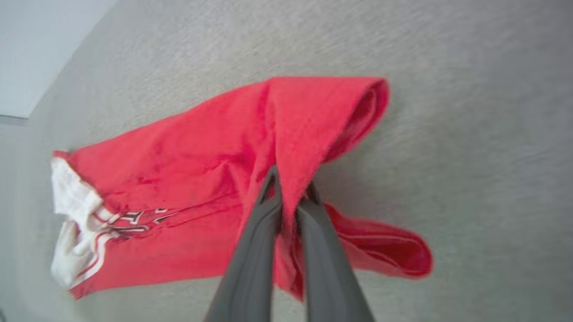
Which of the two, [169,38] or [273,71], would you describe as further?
[169,38]

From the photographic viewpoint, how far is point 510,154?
0.104 metres

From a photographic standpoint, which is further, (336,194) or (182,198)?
(182,198)

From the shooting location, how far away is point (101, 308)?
0.935ft

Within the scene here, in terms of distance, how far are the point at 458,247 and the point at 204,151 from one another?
0.588 ft

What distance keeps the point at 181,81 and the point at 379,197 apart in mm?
209

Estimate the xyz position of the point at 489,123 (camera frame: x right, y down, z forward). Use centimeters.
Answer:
(10.6, -1.8, 10.9)

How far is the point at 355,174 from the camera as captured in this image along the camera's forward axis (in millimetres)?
139

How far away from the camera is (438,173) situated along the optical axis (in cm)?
11.8

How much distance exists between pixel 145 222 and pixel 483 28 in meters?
0.298

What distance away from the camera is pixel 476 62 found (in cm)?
11.4

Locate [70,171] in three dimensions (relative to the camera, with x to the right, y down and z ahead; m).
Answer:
(-0.273, 0.017, 0.267)

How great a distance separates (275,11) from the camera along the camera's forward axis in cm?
17.2

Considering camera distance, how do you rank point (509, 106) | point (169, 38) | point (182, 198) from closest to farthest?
point (509, 106)
point (182, 198)
point (169, 38)

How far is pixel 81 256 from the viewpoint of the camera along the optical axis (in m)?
0.256

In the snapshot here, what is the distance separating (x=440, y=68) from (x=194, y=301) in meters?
0.269

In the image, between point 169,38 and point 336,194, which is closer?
point 336,194

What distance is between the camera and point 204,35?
0.682 ft

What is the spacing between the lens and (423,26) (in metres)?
0.126

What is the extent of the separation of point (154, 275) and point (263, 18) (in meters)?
0.266

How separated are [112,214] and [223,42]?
0.214 metres

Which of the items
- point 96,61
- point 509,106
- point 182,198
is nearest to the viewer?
point 509,106

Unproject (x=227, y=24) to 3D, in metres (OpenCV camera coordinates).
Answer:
(-0.052, -0.121, 0.195)
